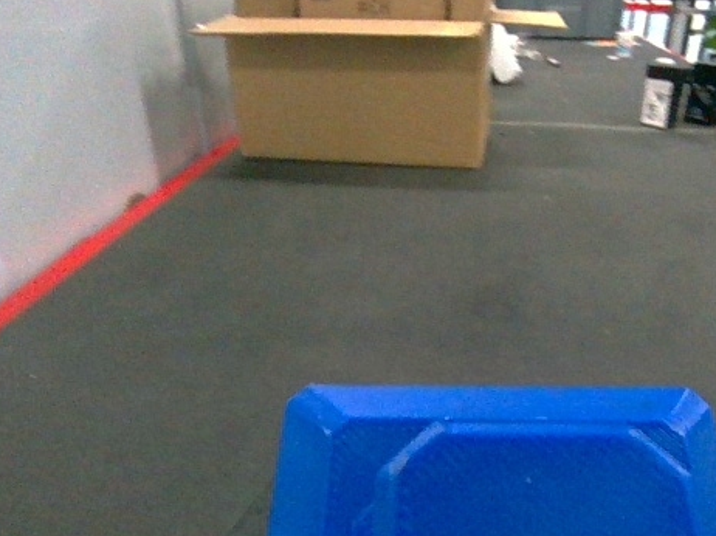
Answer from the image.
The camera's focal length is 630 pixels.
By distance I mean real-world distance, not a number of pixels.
The point at 701,126 lies at a distance from the point at 27,400 of about 145.1 centimeters.
The point at 70,357 lies at a distance from the point at 110,371 of about 5.5 centimeters.
The point at 189,448 lies at a distance from the point at 506,462 of about 49.9 centimeters.
The camera is separated from the point at 110,371 by 62.9 centimeters.
Relative to the camera, the point at 189,448 sits at a depth of 51.9 centimeters.
